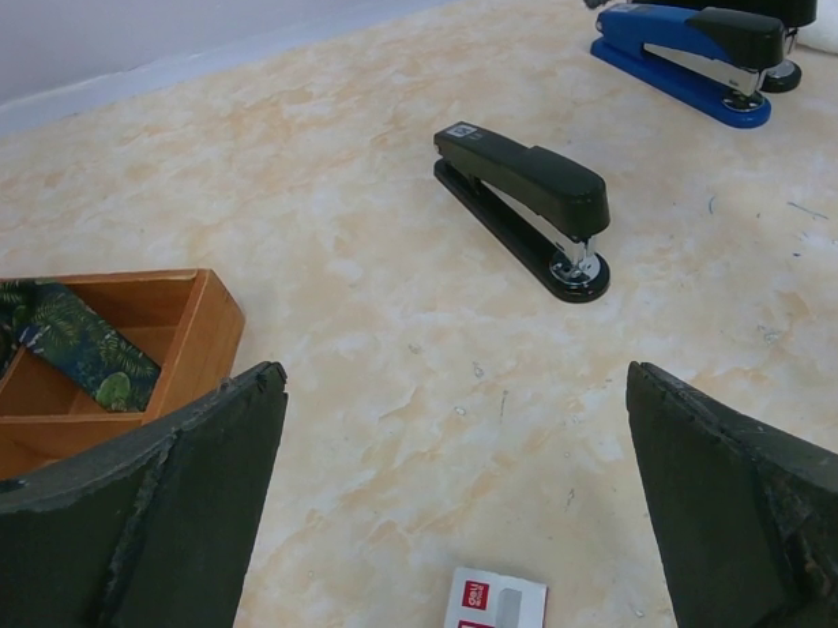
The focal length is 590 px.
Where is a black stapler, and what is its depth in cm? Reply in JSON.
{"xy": [542, 181], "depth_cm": 30.3}
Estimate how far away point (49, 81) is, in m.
0.53
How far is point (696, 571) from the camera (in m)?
0.11
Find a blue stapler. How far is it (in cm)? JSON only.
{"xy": [702, 55], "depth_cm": 40.5}
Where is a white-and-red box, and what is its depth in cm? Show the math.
Location: (493, 601)
Opposite edges: (450, 598), (545, 598)
Span in pixels = 545 − 450 = 95 px
Actual span ≈ 3.8 cm
Depth = focal length × actual span ÷ span in pixels = 590 × 3.8 ÷ 95 = 23.6 cm
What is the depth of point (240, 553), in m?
0.12
